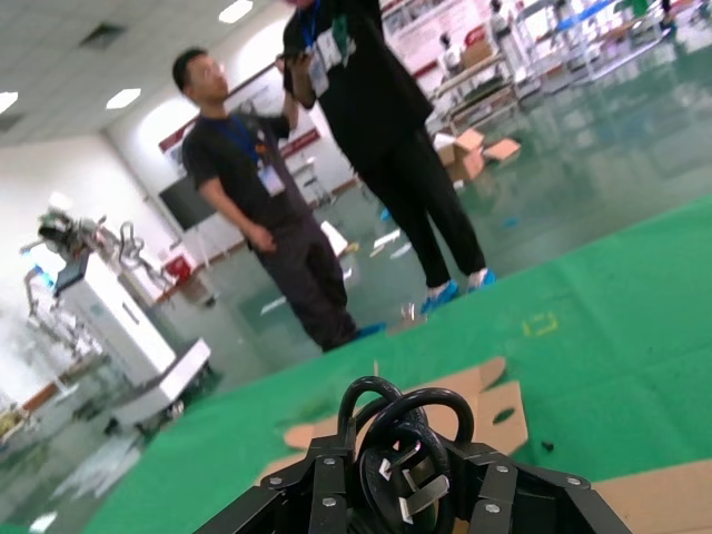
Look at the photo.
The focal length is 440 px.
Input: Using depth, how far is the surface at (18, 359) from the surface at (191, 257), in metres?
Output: 2.69 metres
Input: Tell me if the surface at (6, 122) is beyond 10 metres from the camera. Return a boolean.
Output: False
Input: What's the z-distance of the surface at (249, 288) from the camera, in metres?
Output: 4.96 metres
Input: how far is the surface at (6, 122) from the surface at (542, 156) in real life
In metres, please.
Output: 6.40 metres
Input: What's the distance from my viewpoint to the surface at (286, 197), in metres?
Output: 1.82 metres
